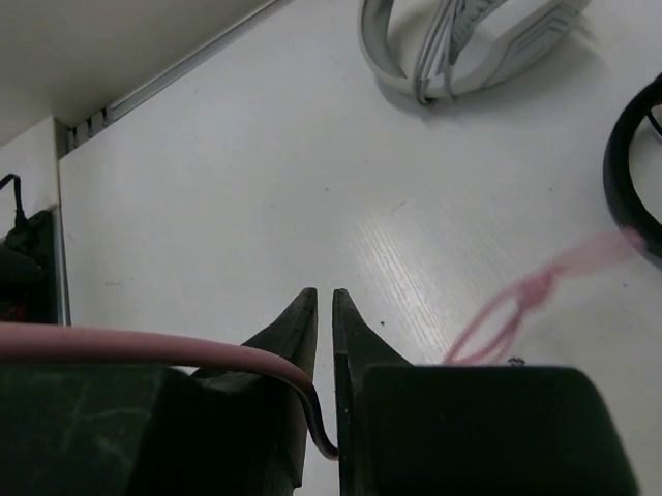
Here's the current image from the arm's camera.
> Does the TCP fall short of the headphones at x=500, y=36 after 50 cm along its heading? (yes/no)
No.
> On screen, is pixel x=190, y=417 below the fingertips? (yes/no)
Yes.
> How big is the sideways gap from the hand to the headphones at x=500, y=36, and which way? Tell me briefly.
12.9 cm right, roughly.
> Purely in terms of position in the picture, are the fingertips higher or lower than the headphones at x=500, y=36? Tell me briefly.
The fingertips are lower in the picture.
